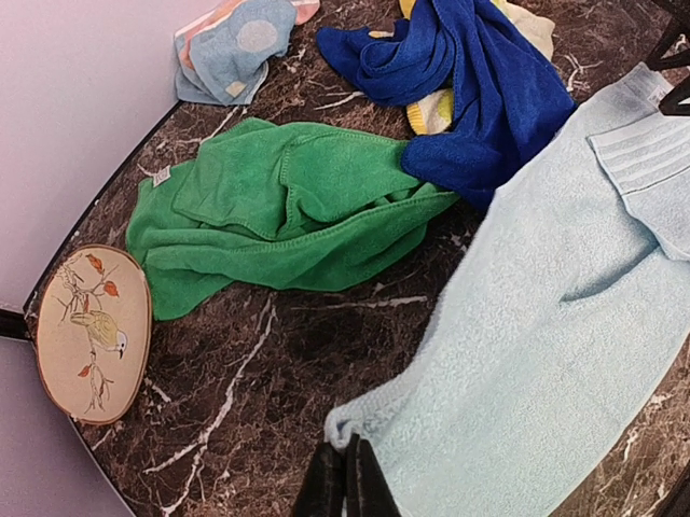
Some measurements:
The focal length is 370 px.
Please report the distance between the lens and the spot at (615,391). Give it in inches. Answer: Close to 8.5 inches.
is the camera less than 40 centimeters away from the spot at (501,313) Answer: Yes.
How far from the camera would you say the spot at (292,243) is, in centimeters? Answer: About 28.3 centimeters.
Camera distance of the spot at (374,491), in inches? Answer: Looks like 2.6 inches.
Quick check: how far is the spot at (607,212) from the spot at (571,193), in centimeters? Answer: ~4.0 centimeters
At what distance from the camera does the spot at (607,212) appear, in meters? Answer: The spot at (607,212) sits about 0.243 meters away.
